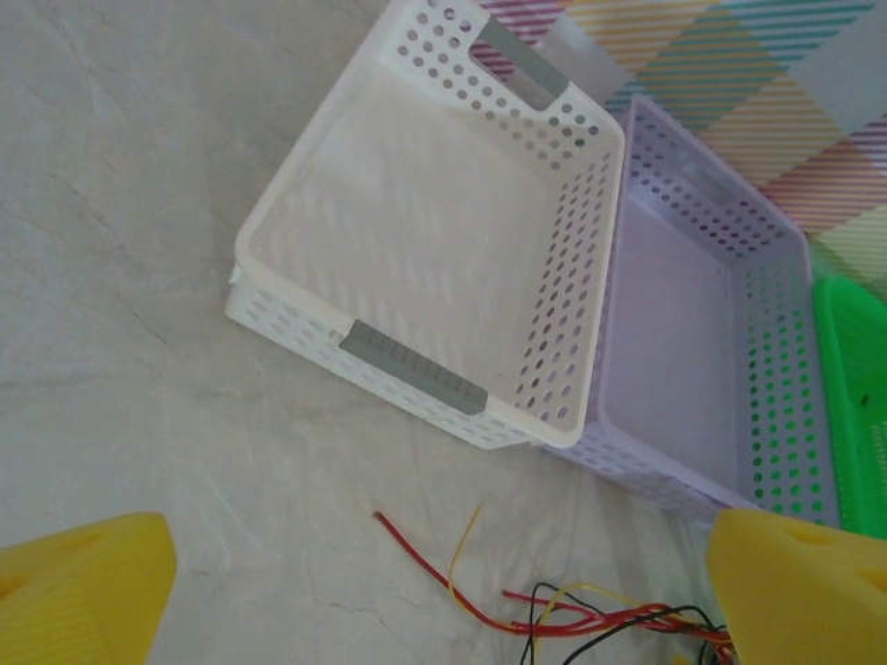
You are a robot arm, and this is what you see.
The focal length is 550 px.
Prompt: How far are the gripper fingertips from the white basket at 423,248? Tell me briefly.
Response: I estimate 0.322 metres.

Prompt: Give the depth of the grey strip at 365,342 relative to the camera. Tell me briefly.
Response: It's roughly 0.257 metres from the lens.

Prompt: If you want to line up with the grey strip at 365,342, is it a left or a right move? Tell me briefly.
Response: Left, I think.

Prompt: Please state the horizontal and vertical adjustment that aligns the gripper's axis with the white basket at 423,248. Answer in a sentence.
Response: It's 0.009 metres to the left and 0.046 metres down in the gripper's frame.

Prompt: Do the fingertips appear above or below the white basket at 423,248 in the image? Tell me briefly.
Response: The fingertips appear below the white basket at 423,248 in the image.

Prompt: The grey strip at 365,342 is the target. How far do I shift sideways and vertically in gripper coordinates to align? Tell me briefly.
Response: Move 0.034 metres to the left and 0.044 metres down.

